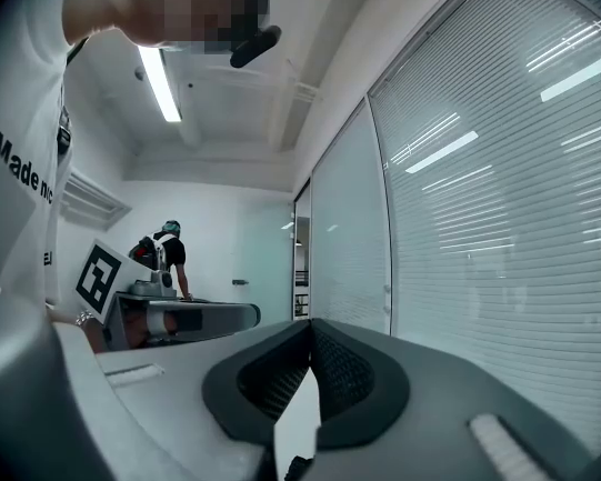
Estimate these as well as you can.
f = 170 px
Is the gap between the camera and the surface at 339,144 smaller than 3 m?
Yes

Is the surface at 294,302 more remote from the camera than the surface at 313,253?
Yes

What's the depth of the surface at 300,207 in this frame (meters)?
Somewhere near 2.92 m.

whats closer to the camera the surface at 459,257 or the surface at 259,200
The nearer one is the surface at 459,257.

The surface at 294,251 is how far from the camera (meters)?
2.81 m or so.

